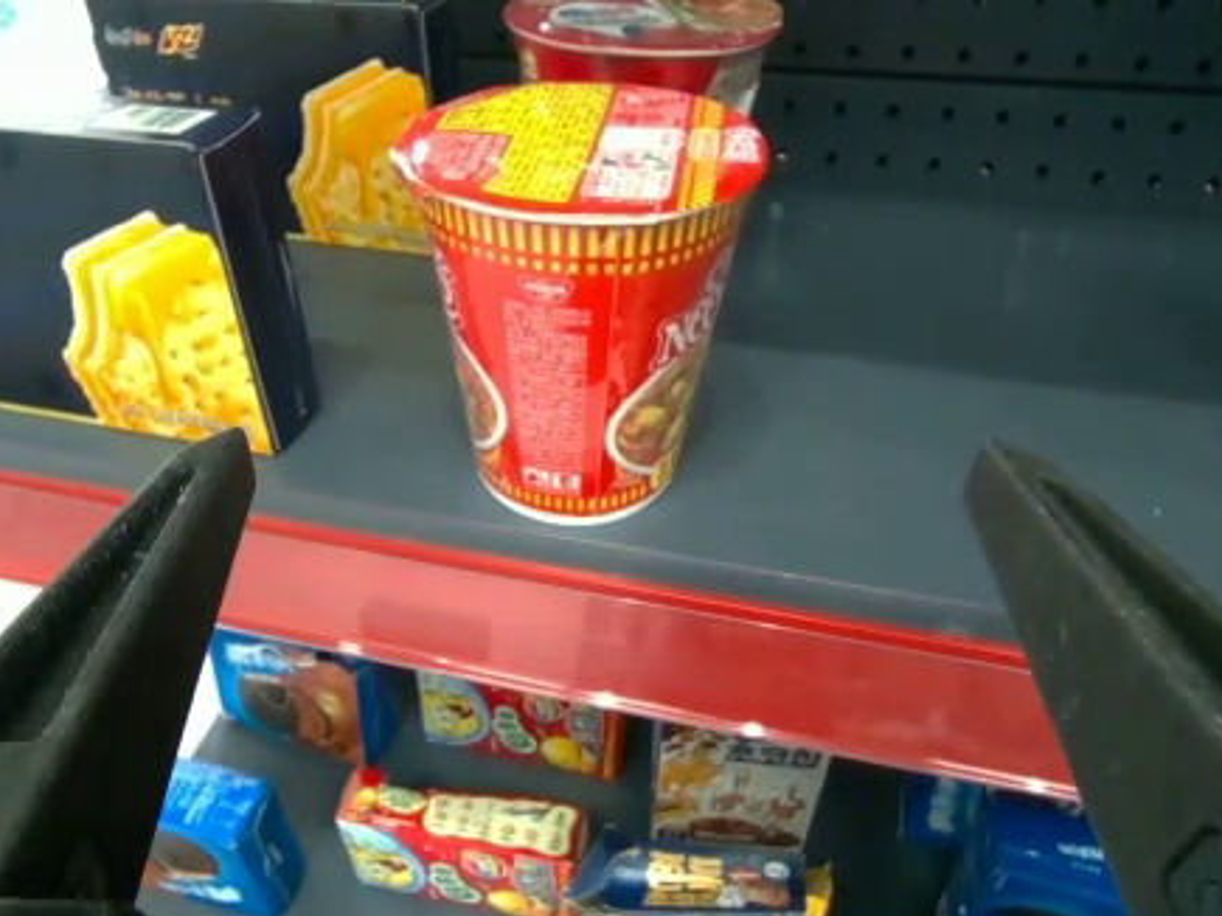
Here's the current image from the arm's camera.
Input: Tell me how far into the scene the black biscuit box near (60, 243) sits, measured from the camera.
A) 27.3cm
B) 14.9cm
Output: A) 27.3cm
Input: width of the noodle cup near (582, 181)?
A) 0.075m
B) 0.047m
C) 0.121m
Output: A) 0.075m
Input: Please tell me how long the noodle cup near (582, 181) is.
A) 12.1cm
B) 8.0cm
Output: A) 12.1cm
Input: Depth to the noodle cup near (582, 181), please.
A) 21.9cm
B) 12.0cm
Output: A) 21.9cm
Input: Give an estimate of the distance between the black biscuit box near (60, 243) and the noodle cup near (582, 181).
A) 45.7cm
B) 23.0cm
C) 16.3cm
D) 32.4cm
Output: C) 16.3cm
